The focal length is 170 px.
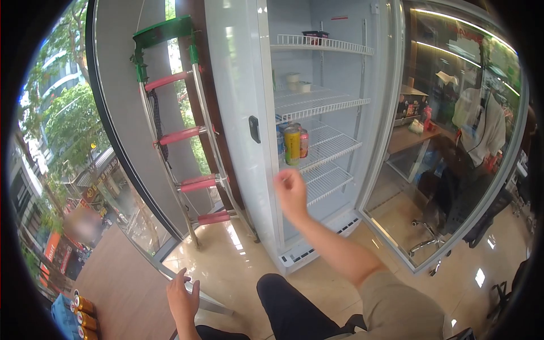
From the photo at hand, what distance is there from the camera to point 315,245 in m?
0.402

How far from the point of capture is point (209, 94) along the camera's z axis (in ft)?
2.820

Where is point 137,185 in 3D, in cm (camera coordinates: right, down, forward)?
(-89.9, 8.7, 86.0)

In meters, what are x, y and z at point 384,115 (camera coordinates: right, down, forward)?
(0.478, -0.252, 0.627)

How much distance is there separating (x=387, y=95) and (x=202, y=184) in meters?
1.052

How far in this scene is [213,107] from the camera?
3.073ft

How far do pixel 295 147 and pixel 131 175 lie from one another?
99.8cm

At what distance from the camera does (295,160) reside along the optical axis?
67.4 centimetres

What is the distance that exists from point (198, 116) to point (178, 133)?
0.132m

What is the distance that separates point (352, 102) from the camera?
0.592 metres

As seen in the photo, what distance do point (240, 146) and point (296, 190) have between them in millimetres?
556

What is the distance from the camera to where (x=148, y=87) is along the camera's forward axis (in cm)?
58.6

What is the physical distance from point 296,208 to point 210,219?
2.897ft

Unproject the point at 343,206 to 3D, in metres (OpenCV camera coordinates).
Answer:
(0.434, 0.221, 1.040)

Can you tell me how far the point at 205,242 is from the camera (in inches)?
48.64

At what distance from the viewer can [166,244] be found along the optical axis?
1195 mm

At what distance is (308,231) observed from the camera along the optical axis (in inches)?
15.86
